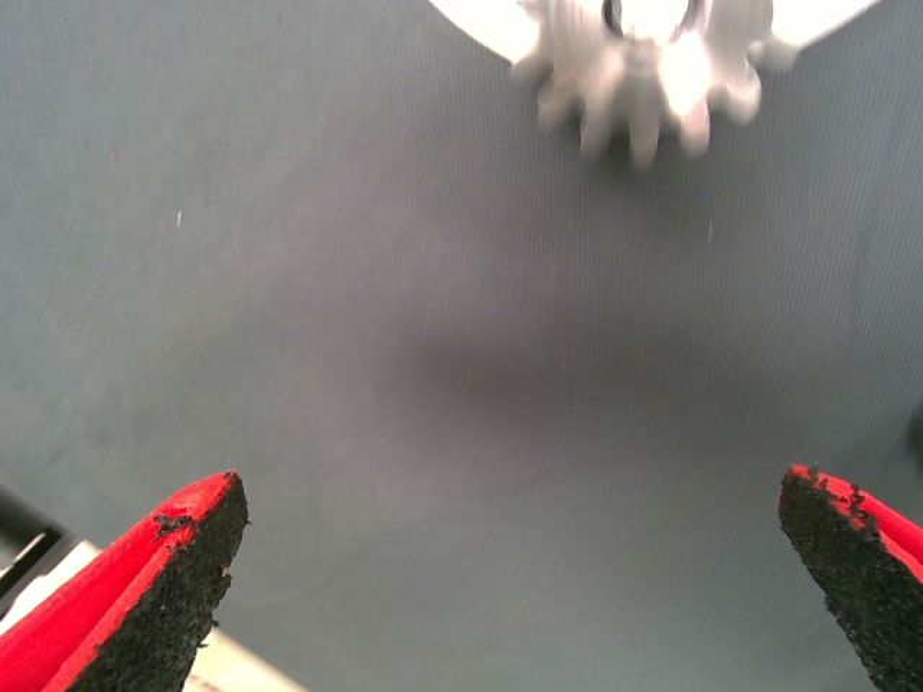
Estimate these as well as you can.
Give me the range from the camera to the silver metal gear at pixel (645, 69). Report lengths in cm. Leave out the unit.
12.1
